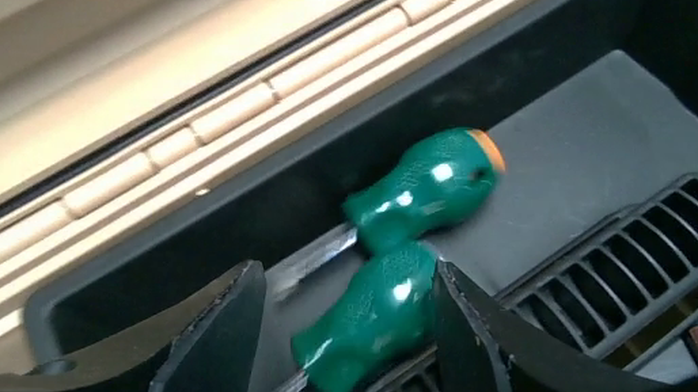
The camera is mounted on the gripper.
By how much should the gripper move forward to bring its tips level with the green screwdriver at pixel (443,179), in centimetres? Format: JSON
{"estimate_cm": 5.1}
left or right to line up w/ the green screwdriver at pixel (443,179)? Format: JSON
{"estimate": "right"}
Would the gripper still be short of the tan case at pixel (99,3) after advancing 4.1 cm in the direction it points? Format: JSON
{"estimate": true}
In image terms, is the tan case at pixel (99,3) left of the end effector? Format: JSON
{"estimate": true}
